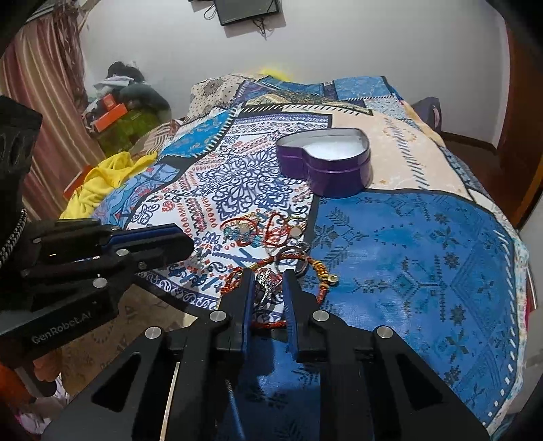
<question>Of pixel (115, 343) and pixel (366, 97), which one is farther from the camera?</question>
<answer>pixel (366, 97)</answer>
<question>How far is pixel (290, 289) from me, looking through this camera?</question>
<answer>99 millimetres</answer>
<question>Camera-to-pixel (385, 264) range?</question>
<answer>115 millimetres</answer>
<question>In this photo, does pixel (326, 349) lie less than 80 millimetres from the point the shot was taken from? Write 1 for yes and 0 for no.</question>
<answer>1</answer>
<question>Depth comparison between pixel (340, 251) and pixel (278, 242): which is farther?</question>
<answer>pixel (278, 242)</answer>
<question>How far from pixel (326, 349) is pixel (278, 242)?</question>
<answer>100 millimetres</answer>
